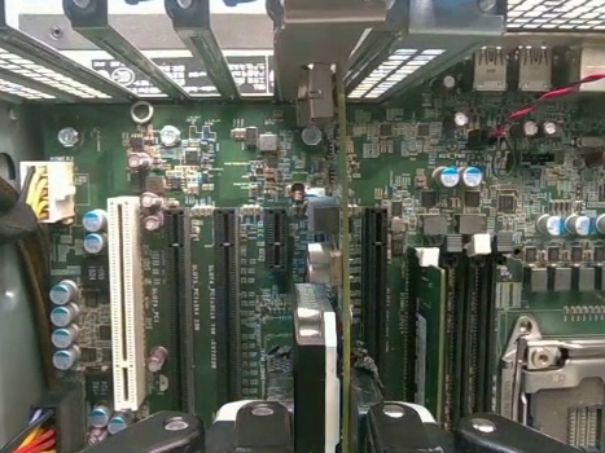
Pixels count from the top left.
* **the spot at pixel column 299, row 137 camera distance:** 211 mm
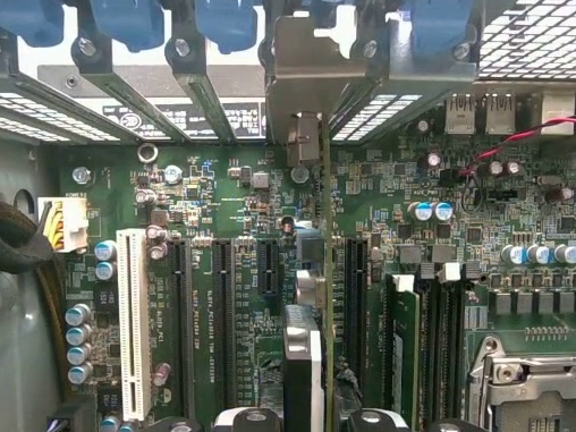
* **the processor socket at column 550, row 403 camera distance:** 214 mm
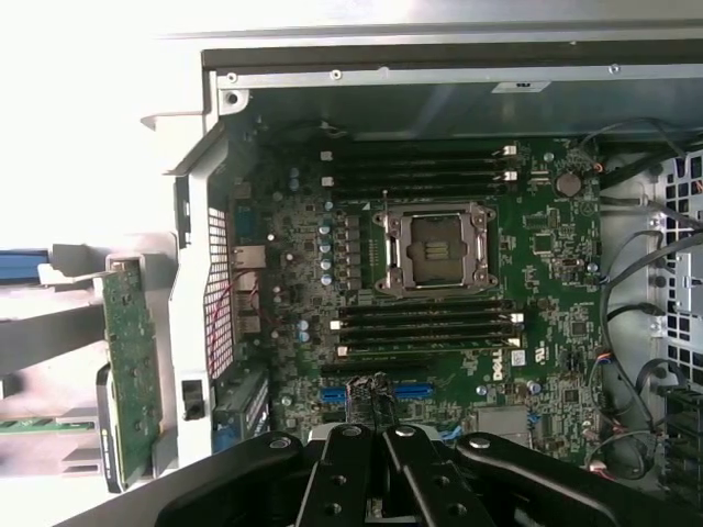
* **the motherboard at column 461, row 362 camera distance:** 365 mm
